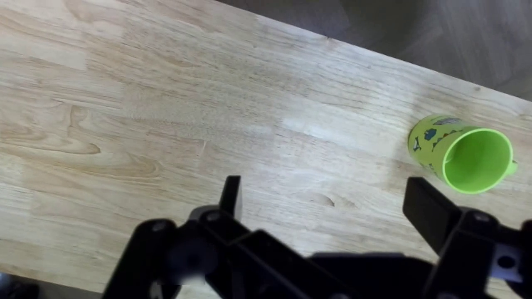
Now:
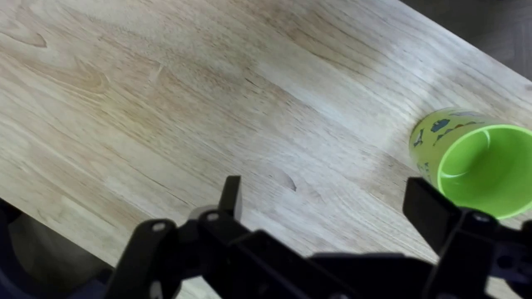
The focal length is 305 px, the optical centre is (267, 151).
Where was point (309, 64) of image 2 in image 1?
[322, 111]
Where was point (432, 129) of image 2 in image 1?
[425, 138]
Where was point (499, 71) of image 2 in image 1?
[455, 82]
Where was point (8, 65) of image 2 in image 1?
[67, 175]
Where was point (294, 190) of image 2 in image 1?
[333, 205]
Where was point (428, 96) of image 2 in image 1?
[413, 112]
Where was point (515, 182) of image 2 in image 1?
[490, 159]
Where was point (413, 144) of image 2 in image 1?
[412, 149]
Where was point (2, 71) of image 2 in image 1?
[62, 182]
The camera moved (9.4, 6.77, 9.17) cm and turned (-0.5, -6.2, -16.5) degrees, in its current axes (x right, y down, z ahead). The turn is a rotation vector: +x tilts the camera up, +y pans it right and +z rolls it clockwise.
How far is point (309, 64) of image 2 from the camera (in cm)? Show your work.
In image 1: (322, 111)
Lens distortion: small
Corrected for the turn = (322, 111) rotated by (0.5, 6.2, 16.5) degrees = (366, 130)
Disparity in y = 130 - 64 = 66 px
Pixels from centre = 130 - 151 = -21 px
Depth = (focal length * move down - pixels from centre * move ahead) / disparity = (305 * 6.77 - (-21) * 9.17) / 66 = (2064.85 - (-192.57)) / 66 = 2257.42 / 66 = 34.2 cm
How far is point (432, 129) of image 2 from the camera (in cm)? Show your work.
In image 1: (425, 138)
Lens distortion: small
Corrected for the turn = (425, 138) rotated by (0.5, 6.2, 16.5) degrees = (466, 188)
Disparity in y = 188 - 129 = 59 px
Pixels from centre = 188 - 151 = 37 px
Depth = (focal length * move down - pixels from centre * move ahead) / disparity = (305 * 6.77 - 37 * 9.17) / 59 = (2064.85 - 339.29) / 59 = 1725.56 / 59 = 29.2 cm
